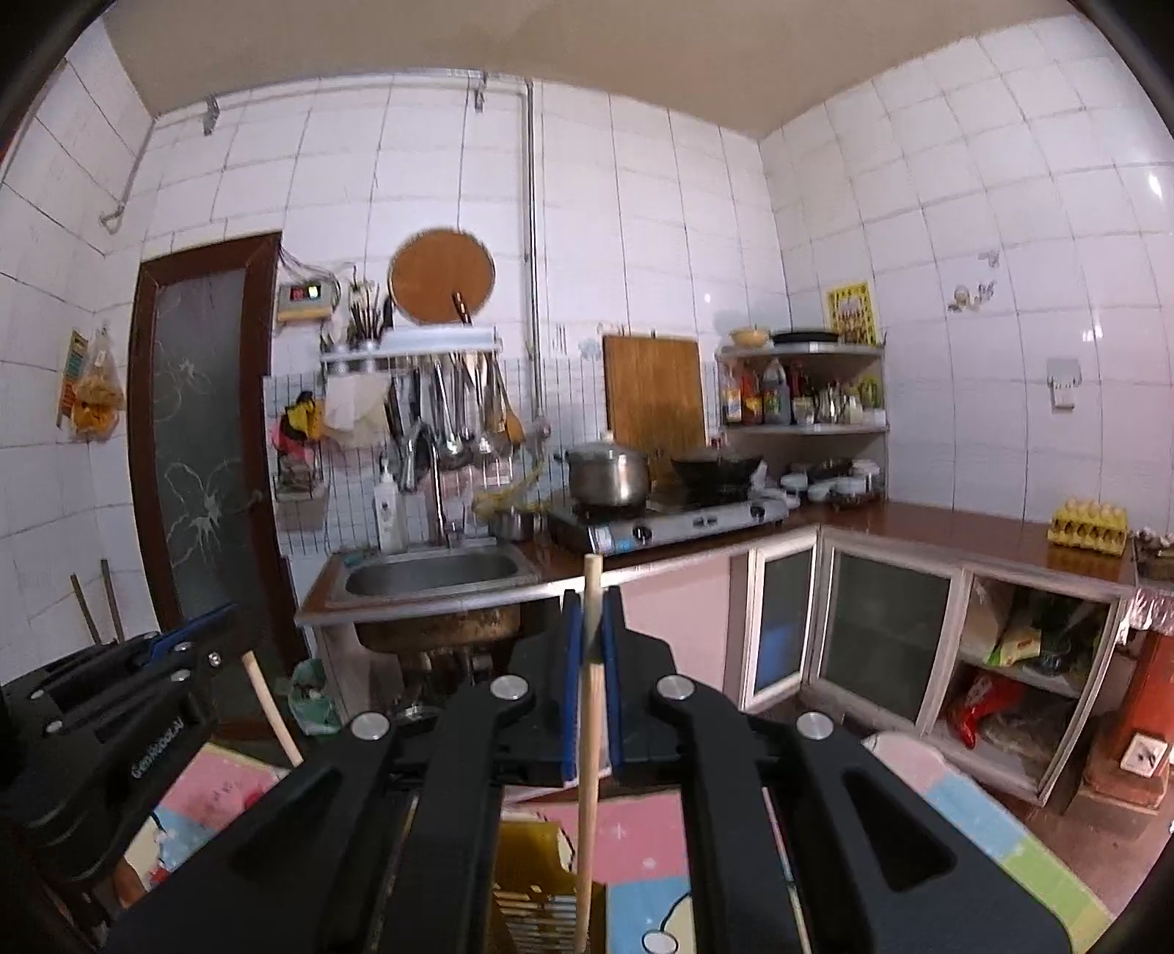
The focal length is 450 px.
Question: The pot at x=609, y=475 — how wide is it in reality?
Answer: 0.23 m.

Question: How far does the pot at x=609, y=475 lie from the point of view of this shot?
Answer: 1.25 m.

